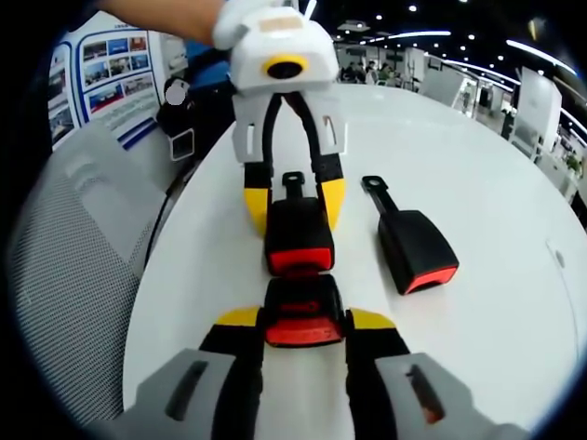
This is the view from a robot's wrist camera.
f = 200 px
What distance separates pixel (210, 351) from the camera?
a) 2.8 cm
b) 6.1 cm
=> b)
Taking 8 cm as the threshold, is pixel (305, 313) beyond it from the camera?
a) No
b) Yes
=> b)
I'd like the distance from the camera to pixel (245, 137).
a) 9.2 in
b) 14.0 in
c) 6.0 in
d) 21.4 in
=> c)
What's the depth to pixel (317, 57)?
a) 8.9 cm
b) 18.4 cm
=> a)
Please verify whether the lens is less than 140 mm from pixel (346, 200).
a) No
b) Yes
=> a)
